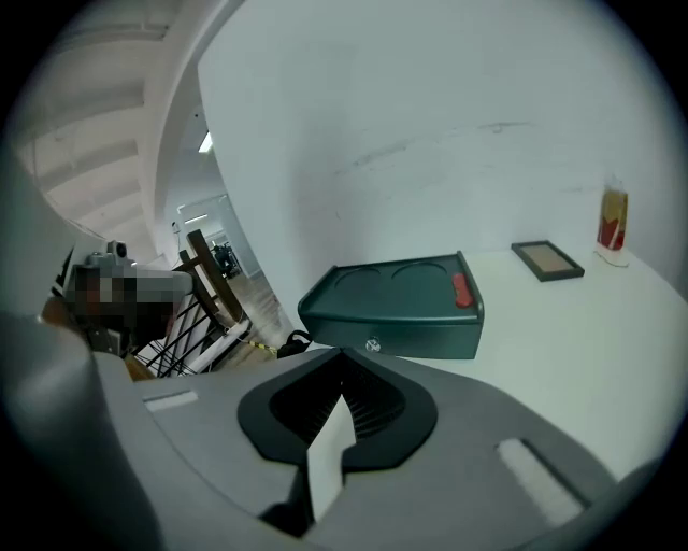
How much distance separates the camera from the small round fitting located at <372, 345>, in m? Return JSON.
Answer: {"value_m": 0.207}
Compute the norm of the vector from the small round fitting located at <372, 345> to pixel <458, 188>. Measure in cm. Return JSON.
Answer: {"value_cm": 37.4}
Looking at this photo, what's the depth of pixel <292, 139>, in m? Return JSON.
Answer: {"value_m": 0.396}
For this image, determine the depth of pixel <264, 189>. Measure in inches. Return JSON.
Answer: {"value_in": 21.1}
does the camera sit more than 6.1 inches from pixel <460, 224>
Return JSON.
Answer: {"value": true}
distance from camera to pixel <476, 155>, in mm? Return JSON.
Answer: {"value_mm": 244}
